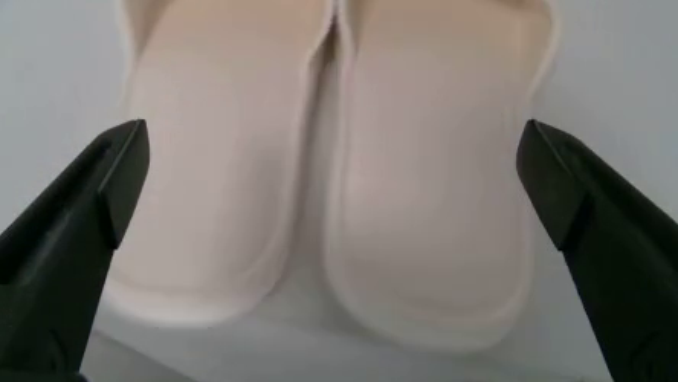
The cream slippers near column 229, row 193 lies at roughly 17 centimetres from the camera.
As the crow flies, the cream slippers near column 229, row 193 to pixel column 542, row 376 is 12 centimetres.
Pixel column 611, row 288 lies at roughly 9 centimetres from the camera.
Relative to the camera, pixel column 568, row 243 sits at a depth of 11 centimetres.
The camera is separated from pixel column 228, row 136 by 18 centimetres.
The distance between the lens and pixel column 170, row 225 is 16 centimetres.
